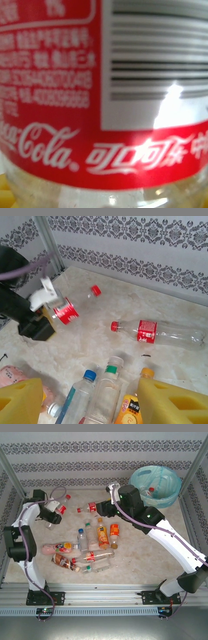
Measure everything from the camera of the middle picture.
- need to line up on the orange juice bottle near (130, 408), how much each way
(in meters) Return JSON. Positive means right and down.
- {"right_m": 0.09, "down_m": 0.24}
- Along the direction of approach, how far does the blue-capped bottle near (89, 376) lie ahead of the tips, in meters? Return JSON.
- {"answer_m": 0.26}
- How far must the jaws travel forward to reach the level of the orange juice bottle near (130, 408), in meters? Return JSON.
- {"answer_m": 0.17}
